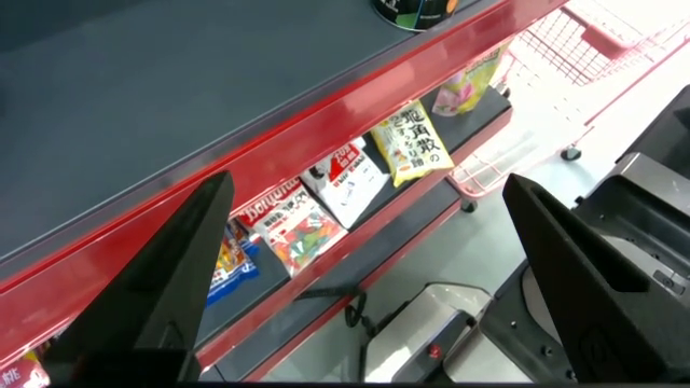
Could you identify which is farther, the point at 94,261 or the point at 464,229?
the point at 464,229

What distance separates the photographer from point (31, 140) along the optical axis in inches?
7.75

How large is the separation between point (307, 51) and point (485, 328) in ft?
0.919

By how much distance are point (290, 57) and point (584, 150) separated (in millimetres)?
1695

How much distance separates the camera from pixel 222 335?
0.541 m

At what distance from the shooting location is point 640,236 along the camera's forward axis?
0.372 metres

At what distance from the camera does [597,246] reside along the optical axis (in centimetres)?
9.1

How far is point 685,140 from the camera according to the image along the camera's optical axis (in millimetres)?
429

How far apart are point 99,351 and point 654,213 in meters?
0.491

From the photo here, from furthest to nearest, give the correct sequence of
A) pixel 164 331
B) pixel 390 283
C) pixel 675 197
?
pixel 390 283, pixel 675 197, pixel 164 331

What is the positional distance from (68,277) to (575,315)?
0.711ft

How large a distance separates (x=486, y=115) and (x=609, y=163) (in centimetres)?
109.5

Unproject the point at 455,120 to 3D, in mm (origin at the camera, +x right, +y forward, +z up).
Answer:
(248, 781, 176)

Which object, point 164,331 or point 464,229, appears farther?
point 464,229

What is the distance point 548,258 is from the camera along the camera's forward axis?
10.0 cm

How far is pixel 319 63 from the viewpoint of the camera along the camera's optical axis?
0.796 feet

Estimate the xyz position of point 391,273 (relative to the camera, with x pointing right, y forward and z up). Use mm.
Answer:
(158, 1155, -242)

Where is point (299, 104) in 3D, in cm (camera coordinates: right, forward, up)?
(-2.8, 22.4, 6.1)

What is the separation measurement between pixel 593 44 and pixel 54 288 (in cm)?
84.4

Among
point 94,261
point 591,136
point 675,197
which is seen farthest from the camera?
point 591,136

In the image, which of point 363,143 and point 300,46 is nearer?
point 300,46

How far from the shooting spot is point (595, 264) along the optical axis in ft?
0.298

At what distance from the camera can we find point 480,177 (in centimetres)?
126.5
